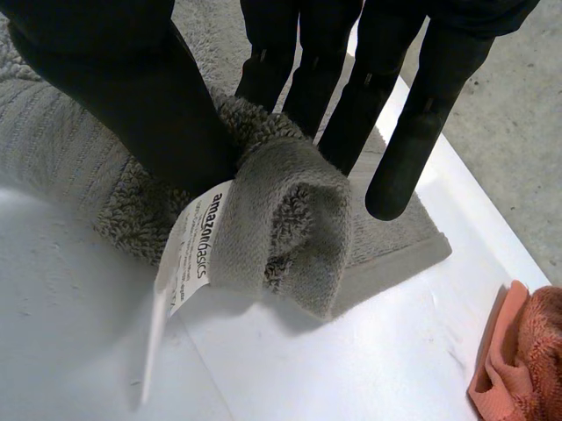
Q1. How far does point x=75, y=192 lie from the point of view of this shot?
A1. About 4.7 inches.

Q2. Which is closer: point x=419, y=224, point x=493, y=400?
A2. Point x=493, y=400.

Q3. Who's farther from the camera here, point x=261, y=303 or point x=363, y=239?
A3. Point x=363, y=239.

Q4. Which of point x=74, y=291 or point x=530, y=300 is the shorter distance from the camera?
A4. Point x=74, y=291.

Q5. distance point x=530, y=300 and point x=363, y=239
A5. About 7.1 inches.

